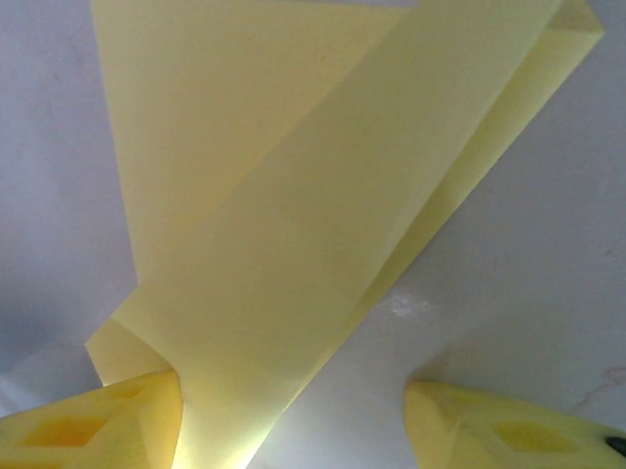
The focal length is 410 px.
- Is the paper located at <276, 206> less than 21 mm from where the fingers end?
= nope
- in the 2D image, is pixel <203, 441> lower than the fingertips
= yep
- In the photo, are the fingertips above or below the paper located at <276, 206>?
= below
